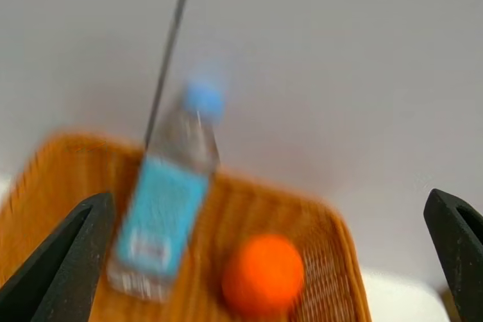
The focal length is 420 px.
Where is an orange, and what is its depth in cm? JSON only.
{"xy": [264, 269], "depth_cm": 36.2}
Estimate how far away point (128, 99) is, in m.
0.37
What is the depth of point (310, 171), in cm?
42.7
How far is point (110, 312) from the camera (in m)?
0.37
